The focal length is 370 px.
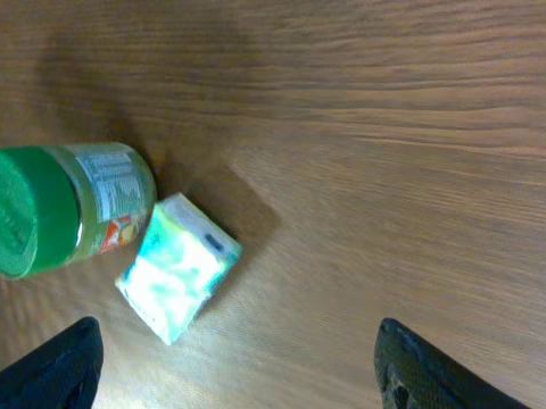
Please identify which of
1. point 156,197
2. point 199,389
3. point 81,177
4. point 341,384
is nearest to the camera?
point 81,177

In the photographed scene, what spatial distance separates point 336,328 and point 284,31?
15.1 cm

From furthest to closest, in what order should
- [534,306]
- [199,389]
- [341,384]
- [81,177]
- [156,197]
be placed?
[199,389] > [156,197] > [341,384] > [81,177] > [534,306]

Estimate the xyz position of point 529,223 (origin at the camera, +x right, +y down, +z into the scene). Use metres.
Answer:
(0.098, 0.007, 0.152)

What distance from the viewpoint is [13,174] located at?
0.159 metres

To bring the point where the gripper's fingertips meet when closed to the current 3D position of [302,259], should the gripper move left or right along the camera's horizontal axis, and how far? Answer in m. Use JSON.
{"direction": "right", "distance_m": 0.025}

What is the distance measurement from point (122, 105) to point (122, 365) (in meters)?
0.199

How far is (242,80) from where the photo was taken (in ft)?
0.629

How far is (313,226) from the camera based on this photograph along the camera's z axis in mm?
190

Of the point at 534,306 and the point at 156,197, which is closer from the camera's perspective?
the point at 534,306

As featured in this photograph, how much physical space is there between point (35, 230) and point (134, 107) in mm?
102

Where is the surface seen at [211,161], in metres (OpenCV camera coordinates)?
(-0.036, -0.024, 0.209)

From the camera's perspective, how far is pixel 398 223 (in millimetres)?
172

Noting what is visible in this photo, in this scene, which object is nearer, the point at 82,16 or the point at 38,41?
the point at 82,16

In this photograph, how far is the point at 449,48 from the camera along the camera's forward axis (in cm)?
15.2

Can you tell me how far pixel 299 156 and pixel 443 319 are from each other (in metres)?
0.099

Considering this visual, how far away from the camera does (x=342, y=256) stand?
186 millimetres

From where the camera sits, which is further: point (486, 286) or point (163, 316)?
point (163, 316)

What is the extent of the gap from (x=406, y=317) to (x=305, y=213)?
67mm

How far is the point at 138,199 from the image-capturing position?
209 mm

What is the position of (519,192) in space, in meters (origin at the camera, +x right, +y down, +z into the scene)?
(0.094, -0.005, 0.152)

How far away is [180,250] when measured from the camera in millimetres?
191

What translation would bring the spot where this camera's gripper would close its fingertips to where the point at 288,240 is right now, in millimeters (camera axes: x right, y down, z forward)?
(18, -16, 103)

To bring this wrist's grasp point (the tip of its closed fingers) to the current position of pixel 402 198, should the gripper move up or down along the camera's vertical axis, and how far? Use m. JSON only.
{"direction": "up", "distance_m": 0.037}

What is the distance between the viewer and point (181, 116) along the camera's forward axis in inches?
8.37

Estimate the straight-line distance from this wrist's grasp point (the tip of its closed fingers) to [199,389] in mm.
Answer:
182

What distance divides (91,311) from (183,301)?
0.433ft
